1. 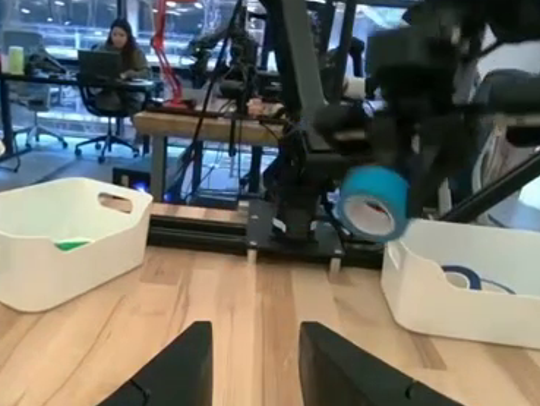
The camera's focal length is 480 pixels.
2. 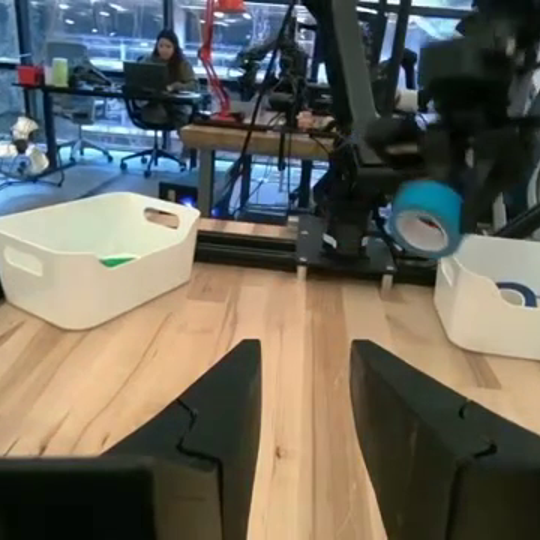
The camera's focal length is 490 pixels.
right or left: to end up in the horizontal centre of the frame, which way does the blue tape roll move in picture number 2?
left
